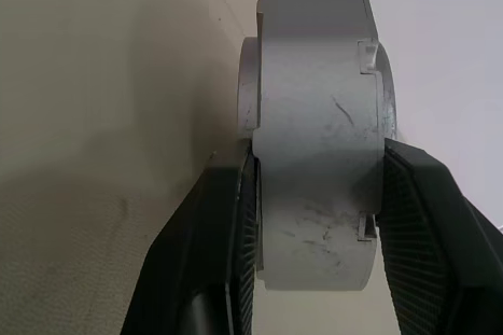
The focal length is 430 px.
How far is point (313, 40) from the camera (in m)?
0.091
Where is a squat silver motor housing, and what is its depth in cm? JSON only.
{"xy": [315, 89], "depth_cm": 8.7}
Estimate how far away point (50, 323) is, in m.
0.081
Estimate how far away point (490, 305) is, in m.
0.058
